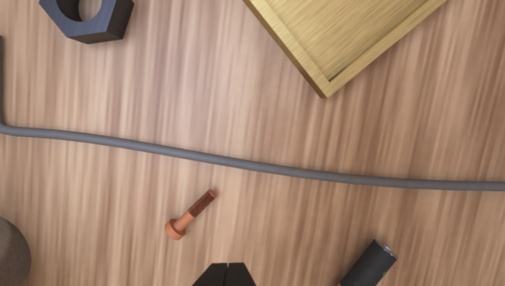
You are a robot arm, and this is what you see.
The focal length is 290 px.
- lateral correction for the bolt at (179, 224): left
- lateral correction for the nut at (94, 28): left
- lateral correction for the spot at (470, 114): right
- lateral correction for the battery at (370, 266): right
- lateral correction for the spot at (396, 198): right
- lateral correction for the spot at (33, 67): left
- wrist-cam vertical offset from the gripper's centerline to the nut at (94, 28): 9.3 centimetres up
